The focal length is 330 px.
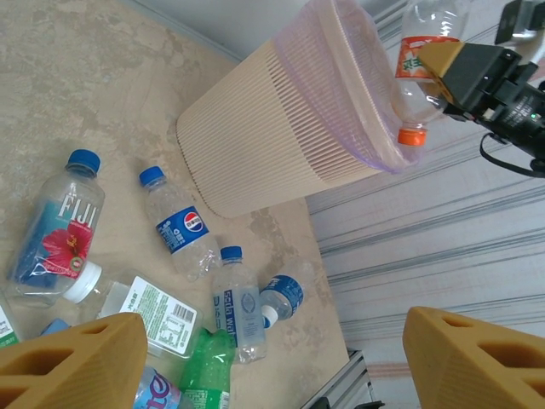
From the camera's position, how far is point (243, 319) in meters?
0.451

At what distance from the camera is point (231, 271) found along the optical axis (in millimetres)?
483

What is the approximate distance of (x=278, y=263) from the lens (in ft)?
2.122

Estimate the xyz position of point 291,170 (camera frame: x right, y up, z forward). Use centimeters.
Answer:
(3.0, 4.2, 44.1)

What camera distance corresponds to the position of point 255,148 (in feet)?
1.482

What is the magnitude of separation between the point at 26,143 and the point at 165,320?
9.55 inches

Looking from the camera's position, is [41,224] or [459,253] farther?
[459,253]

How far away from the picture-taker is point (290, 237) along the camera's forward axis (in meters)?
0.712

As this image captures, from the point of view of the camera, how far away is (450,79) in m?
0.324

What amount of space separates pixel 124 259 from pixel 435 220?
62.6cm

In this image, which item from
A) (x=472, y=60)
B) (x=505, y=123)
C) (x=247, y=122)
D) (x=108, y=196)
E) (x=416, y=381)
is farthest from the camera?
(x=247, y=122)

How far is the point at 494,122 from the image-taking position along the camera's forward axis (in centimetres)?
34.9

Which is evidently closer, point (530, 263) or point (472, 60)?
point (472, 60)

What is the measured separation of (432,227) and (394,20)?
48.2 cm

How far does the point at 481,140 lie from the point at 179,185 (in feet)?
1.980

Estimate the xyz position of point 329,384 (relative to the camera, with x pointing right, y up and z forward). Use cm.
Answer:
(11.9, -36.0, 65.1)

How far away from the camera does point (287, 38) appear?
39.3 centimetres

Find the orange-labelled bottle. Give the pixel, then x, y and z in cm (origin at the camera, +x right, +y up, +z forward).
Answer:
(416, 60), at (15.6, 15.0, 34.7)
